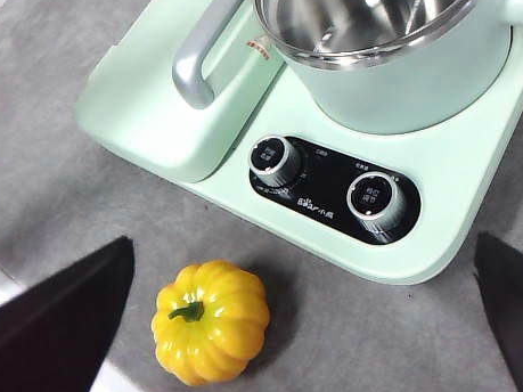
The pumpkin is roughly 8.2 centimeters across.
The depth of the steamer is 29.8 centimeters.
The depth of the pumpkin is 34.0 centimeters.
